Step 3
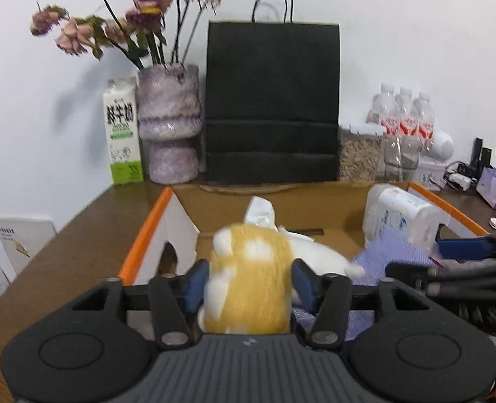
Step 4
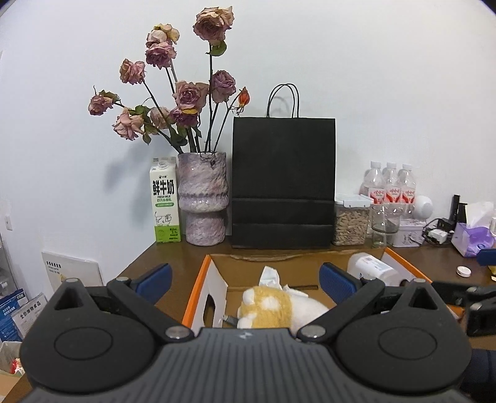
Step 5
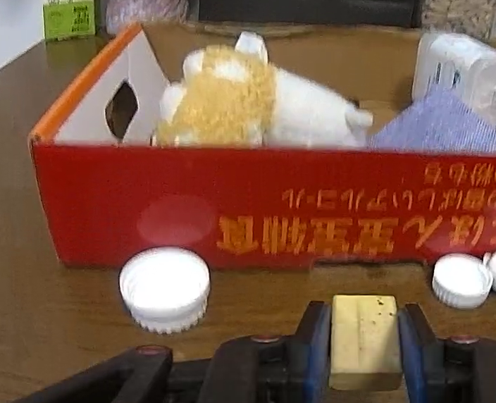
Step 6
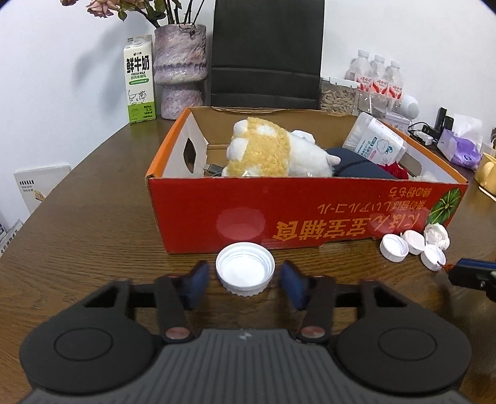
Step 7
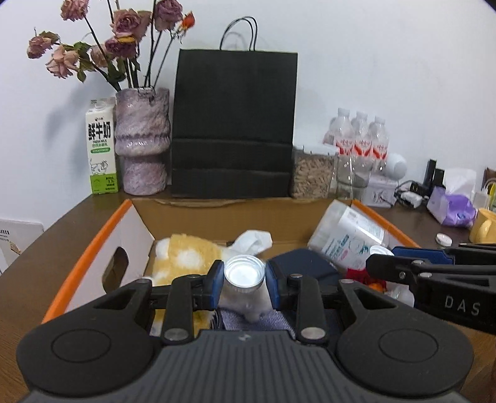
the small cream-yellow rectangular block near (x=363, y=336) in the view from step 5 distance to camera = 133 mm.
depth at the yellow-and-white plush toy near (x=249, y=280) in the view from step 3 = 139 mm.
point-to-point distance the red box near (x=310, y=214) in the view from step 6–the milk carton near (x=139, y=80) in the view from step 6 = 539 mm.
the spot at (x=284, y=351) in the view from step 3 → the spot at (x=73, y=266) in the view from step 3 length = 305 mm.
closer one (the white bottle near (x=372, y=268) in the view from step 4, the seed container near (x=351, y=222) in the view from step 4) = The white bottle.
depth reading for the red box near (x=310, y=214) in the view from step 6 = 166 mm.
